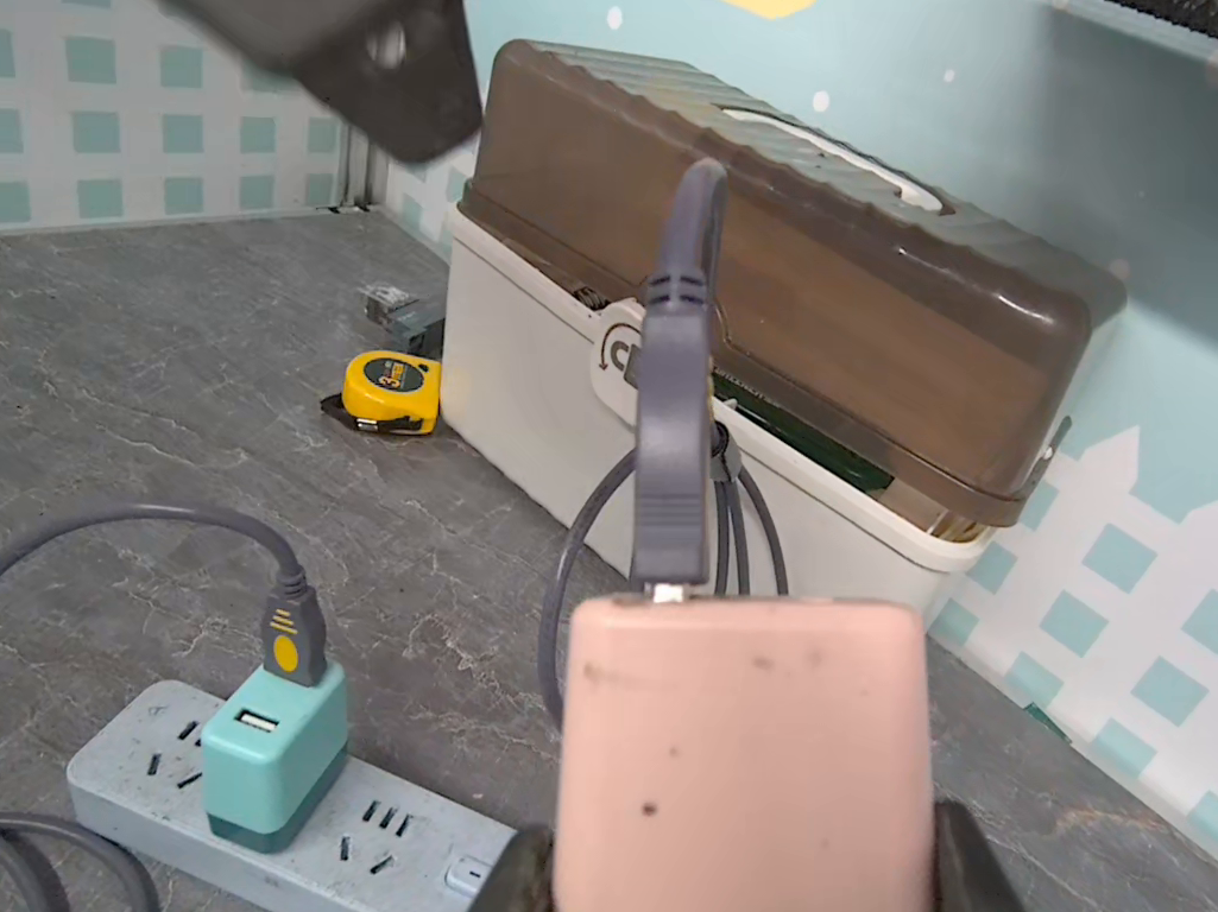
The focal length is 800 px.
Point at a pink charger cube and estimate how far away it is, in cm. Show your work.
Position in the image: (750, 792)
Edges: (557, 838), (933, 843)
Size in pixels = √((933 − 557)² + (843 − 838)²) = 376 px
Physical size ≈ 4.0 cm
Distance from the camera = focal length × physical size / size in pixels = 800 × 4.0 / 376 = 8.5 cm
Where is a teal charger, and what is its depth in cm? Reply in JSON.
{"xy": [275, 738], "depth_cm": 24.2}
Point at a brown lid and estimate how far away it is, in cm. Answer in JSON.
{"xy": [908, 322], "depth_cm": 31.1}
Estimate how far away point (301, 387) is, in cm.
49.6
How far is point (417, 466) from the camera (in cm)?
47.4
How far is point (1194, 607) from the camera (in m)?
0.447
